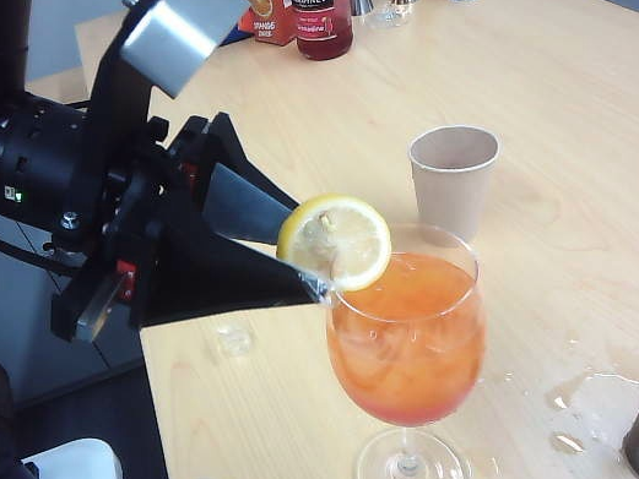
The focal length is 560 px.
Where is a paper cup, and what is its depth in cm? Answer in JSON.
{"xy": [453, 175], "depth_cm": 46.8}
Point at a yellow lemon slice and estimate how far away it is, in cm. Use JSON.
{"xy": [337, 240], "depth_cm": 25.1}
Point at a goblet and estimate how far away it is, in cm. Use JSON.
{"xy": [406, 326], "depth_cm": 23.3}
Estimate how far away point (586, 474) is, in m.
0.36
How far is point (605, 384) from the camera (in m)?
0.41
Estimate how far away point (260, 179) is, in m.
0.27
